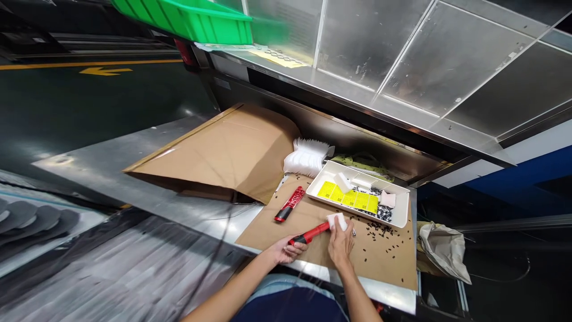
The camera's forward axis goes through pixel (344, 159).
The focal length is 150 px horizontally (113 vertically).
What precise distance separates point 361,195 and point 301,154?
0.328 metres

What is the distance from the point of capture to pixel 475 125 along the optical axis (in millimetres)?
442

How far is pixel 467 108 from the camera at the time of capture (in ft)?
1.392

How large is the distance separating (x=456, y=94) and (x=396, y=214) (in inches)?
21.72

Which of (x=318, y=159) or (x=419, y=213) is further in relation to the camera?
(x=419, y=213)

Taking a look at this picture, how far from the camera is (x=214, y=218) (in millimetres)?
426

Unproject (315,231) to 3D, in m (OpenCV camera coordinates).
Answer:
(-0.087, 0.283, 0.433)

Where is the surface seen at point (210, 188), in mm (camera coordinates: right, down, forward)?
(-441, 123, 482)

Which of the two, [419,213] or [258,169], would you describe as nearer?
[258,169]

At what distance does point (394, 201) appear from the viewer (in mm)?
609

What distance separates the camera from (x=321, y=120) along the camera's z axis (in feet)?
2.012

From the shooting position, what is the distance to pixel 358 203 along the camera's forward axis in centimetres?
57.7

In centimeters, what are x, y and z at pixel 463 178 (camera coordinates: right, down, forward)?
(53.3, 11.2, 65.1)

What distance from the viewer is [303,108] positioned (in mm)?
580

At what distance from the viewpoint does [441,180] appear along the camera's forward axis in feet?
2.260

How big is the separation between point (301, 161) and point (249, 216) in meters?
0.279

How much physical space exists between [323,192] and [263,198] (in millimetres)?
207

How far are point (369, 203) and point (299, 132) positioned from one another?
1.715 ft

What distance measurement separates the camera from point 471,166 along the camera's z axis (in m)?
0.592

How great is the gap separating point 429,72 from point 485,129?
0.947ft

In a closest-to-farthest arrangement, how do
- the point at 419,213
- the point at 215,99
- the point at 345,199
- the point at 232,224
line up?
the point at 232,224
the point at 345,199
the point at 215,99
the point at 419,213

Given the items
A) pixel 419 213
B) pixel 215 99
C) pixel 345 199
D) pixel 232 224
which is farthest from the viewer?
pixel 419 213

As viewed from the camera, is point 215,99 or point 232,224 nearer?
point 232,224
